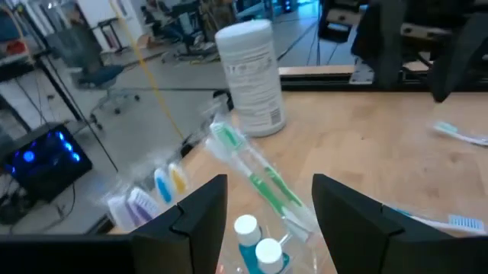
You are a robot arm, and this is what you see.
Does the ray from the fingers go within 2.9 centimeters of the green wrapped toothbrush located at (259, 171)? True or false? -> false
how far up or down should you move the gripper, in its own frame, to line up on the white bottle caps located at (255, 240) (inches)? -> down 5 inches
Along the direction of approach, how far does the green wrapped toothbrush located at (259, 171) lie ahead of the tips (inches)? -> 5 inches
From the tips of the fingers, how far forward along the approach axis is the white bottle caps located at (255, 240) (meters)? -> 0.09 meters
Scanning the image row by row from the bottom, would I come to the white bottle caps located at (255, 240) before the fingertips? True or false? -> true
